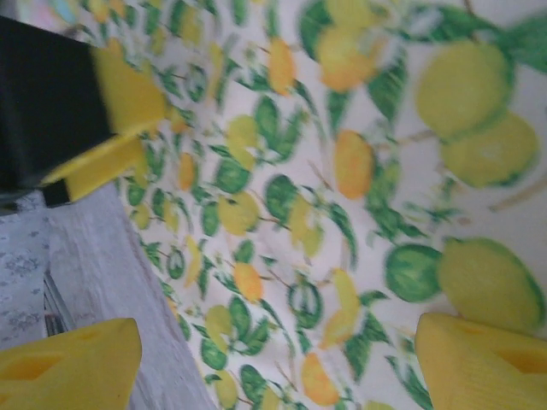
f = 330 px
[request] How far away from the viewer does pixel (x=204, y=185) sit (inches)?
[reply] 7.2
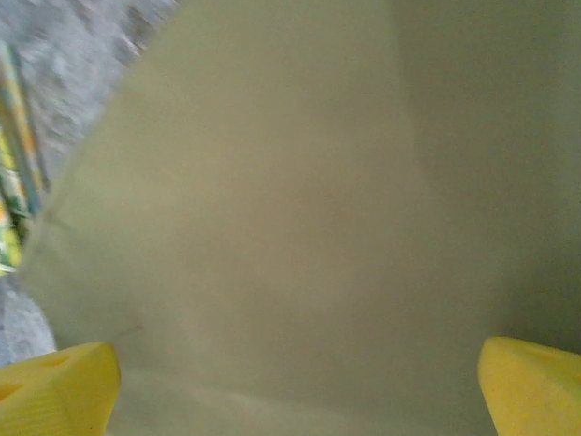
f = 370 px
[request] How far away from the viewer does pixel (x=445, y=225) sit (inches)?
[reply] 4.6
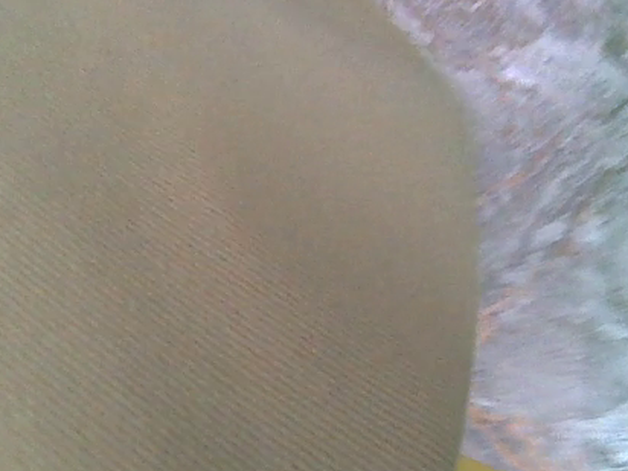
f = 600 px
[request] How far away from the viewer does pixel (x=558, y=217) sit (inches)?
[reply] 9.3
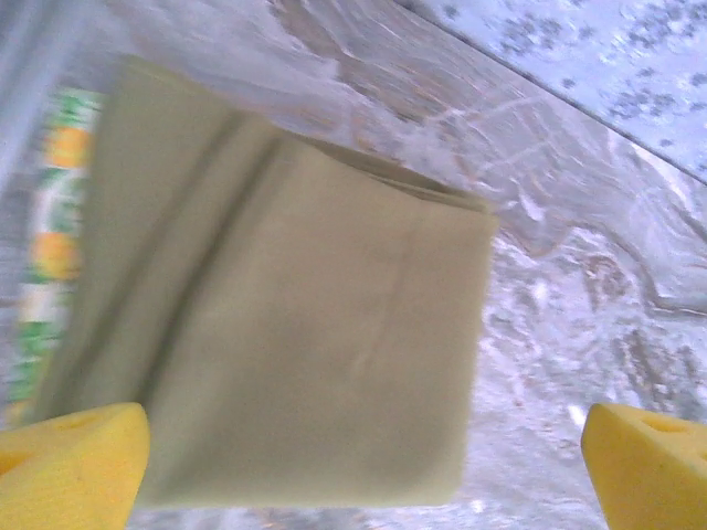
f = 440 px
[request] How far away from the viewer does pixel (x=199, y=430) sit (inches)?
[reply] 8.5
